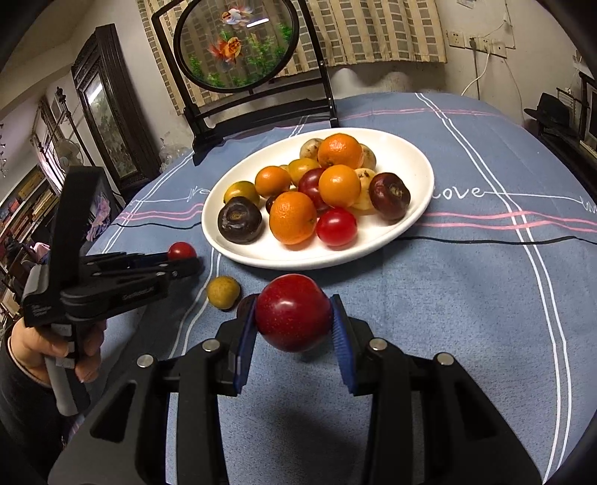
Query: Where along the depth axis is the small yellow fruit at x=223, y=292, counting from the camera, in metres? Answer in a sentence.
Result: The small yellow fruit at x=223, y=292 appears at a camera distance of 0.175 m.
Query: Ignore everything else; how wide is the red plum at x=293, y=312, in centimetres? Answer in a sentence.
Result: The red plum at x=293, y=312 is roughly 3.6 cm across.
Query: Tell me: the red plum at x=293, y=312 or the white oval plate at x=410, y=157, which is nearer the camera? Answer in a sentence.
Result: In the comparison between the red plum at x=293, y=312 and the white oval plate at x=410, y=157, the closer to the camera is the red plum.
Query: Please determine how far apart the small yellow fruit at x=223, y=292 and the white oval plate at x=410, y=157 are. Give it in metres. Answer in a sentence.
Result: The Euclidean distance from the small yellow fruit at x=223, y=292 to the white oval plate at x=410, y=157 measures 0.237 m.
